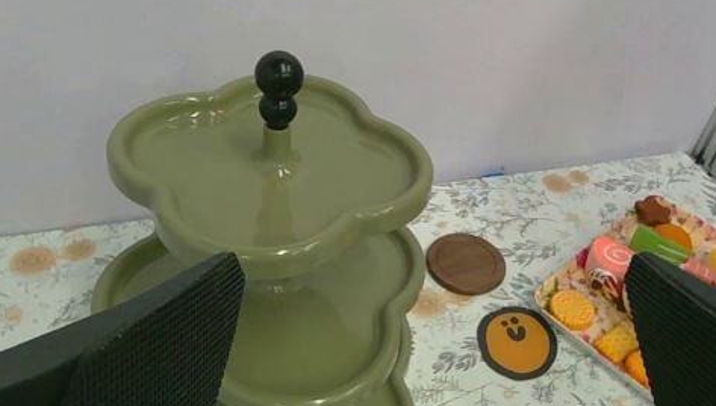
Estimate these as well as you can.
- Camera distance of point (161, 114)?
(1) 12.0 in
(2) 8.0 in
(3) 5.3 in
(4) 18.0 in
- 4
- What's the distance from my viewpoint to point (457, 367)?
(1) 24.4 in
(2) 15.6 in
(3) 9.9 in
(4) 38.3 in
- 1
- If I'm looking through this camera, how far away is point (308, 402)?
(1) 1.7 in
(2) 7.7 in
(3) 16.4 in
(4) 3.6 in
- 3
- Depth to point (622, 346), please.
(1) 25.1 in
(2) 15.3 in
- 1
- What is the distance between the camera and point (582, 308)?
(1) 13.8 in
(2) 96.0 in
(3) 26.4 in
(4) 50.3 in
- 3
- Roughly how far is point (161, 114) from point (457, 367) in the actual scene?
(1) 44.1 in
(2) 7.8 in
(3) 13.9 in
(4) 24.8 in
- 3
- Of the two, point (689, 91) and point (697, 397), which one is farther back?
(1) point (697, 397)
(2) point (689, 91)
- 2
